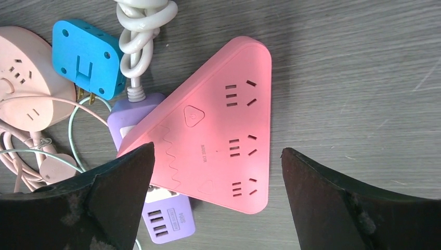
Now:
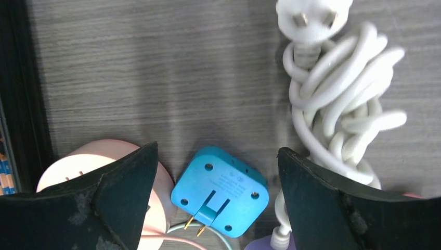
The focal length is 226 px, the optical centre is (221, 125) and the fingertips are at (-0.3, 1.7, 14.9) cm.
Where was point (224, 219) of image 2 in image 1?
[95, 82]
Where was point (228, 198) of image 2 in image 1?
[90, 61]
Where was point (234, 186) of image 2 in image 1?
[90, 48]
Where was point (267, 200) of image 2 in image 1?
[117, 58]
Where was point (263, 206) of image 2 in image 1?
[117, 65]
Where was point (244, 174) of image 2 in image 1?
[92, 35]
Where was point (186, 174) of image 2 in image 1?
[54, 43]
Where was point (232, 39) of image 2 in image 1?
out of view
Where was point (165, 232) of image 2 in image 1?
[51, 95]
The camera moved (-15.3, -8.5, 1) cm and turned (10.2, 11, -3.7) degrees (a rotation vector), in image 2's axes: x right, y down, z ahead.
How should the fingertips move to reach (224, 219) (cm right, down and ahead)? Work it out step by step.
Match in image 1: (95, 82)
Lens distortion: small
Without the rotation = (95, 82) rotated by (-10.2, -11, 3.7) degrees = (37, 109)
Shift in x = 37 − 224 = -187 px
Pixels from centre = 37 − 221 = -184 px
Depth = (focal length × move right − pixels from centre × move ahead) ÷ shift = (226 × (-15.3) − (-184) × 1) ÷ (-187) = (-3457.8 − (-184)) ÷ (-187) = -3273.8 ÷ (-187) = 17.5 cm
Right of the camera = (x − centre x) × depth ÷ focal length = (224 − 221) × 17.5 ÷ 226 = 0.2 cm
Down from the camera = (y − centre y) × depth ÷ focal length = (219 − 125) × 17.5 ÷ 226 = 7.3 cm
Offset = (right, down, depth) − fingertips = (0.2, 7.3, 17.5) − (-0.3, 1.7, 14.9) = (0.5, 5.6, 2.6) cm
Would the fingertips close on that exact spot? no
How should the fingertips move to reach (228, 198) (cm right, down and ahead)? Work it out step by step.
Match in image 1: (90, 61)
Lens distortion: small
Without the rotation = (90, 61) rotated by (-10.2, -11, 3.7) degrees = (35, 86)
Shift in x = 35 − 228 = -193 px
Pixels from centre = 35 − 221 = -186 px
Depth = (focal length × move right − pixels from centre × move ahead) ÷ shift = (226 × (-15.3) − (-186) × 1) ÷ (-193) = (-3457.8 − (-186)) ÷ (-193) = -3271.8 ÷ (-193) = 17.0 cm
Right of the camera = (x − centre x) × depth ÷ focal length = (228 − 221) × 17.0 ÷ 226 = 0.5 cm
Down from the camera = (y − centre y) × depth ÷ focal length = (198 − 125) × 17.0 ÷ 226 = 5.5 cm
Offset = (right, down, depth) − fingertips = (0.5, 5.5, 17.0) − (-0.3, 1.7, 14.9) = (0.8, 3.8, 2.1) cm
Would the fingertips close on that exact spot? no
